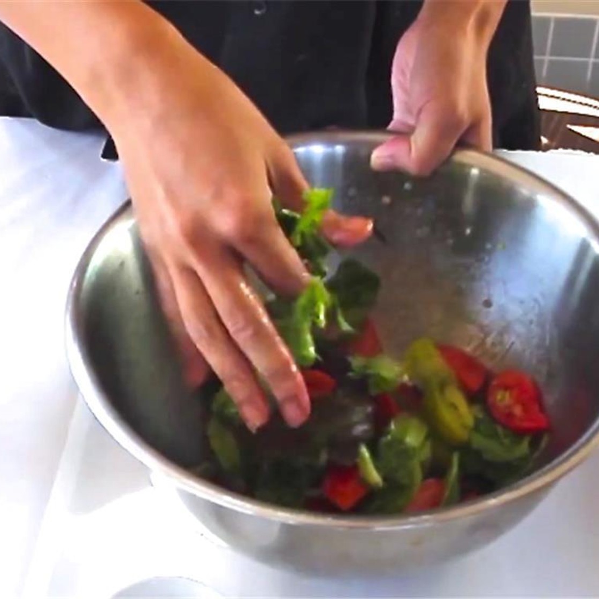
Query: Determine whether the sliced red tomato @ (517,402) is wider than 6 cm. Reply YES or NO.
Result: NO
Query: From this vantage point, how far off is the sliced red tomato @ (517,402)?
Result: 91.9 cm
